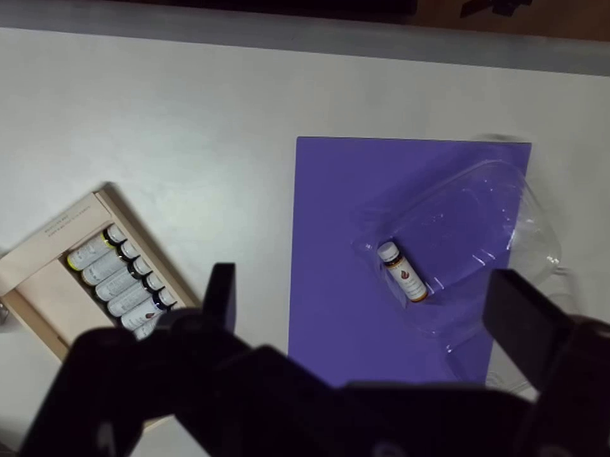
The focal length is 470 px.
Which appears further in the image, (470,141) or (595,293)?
(595,293)

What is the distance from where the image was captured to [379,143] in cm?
52.4

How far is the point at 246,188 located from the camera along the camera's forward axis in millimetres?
532

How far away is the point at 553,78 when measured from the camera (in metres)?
0.515

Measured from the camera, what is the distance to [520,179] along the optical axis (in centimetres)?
54.3

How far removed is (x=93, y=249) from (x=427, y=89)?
16.26 inches

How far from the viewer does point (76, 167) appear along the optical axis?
1.690 ft

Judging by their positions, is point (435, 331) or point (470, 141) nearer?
point (470, 141)

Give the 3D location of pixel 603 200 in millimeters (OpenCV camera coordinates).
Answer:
(341, -32, 560)

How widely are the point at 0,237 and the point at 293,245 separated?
0.351 m

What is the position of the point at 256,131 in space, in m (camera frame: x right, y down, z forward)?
(-0.054, -0.107, 0.514)

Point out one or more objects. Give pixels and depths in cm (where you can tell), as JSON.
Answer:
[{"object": "beige tray", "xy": [48, 241], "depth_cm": 51.4}, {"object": "purple sheet", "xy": [333, 197], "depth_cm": 53.9}, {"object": "clear box", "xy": [469, 221]}]

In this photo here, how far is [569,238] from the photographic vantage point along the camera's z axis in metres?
0.571

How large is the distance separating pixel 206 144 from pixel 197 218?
0.087m

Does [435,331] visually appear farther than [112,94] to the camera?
Yes

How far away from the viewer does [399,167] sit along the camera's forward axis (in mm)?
533

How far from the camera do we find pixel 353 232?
0.554 m

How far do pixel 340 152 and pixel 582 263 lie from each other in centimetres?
32.5
